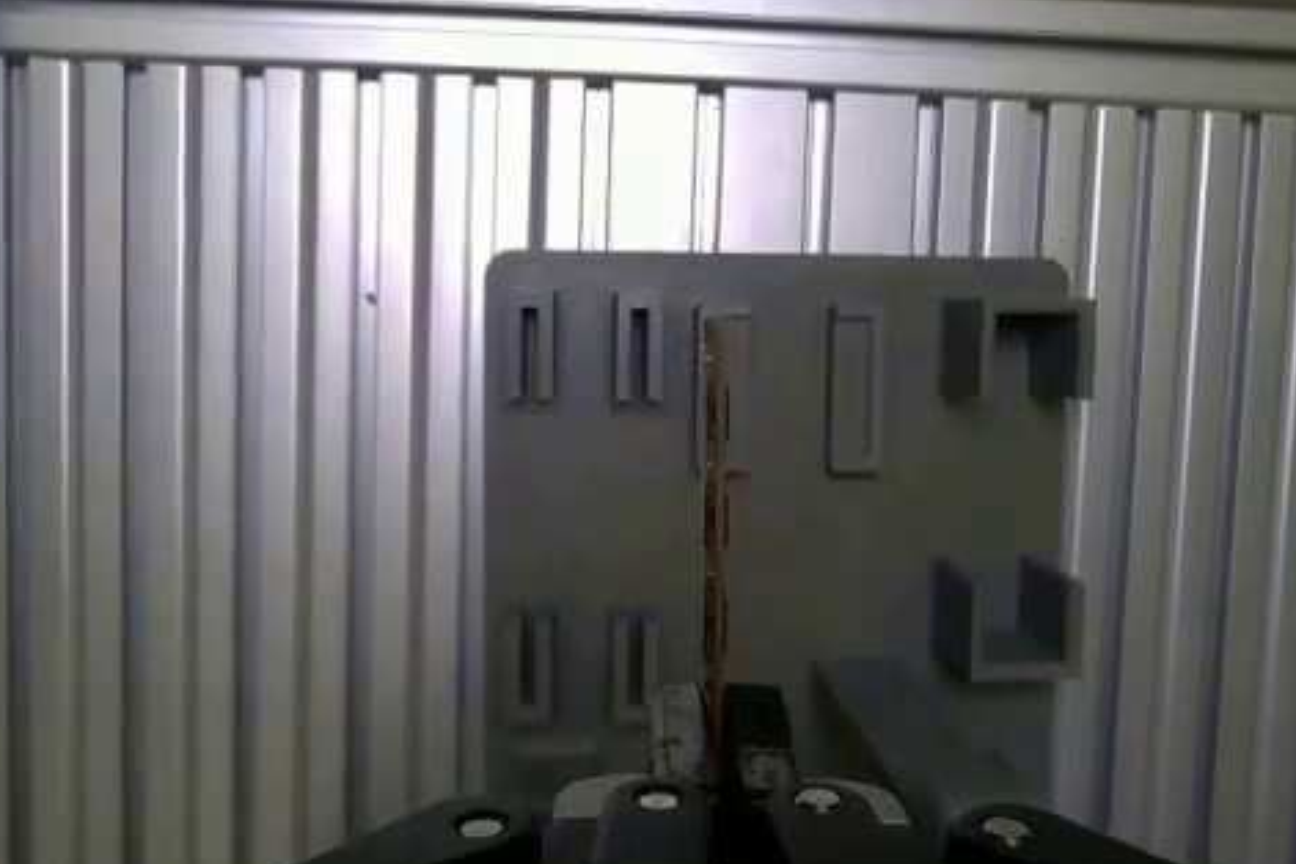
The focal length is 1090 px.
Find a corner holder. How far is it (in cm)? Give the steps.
Position in the image: (1038, 648)
Opposite edges: (934, 620), (1082, 620)
Size in the image = 1082 - 934 = 148 px
Real size: about 4.8 cm
Distance from the camera = focal length * real size / size in the image = 1090 * 4.8 / 148 = 35.4 cm
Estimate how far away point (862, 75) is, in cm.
38.1
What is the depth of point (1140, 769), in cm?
40.5
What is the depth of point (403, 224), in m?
0.376
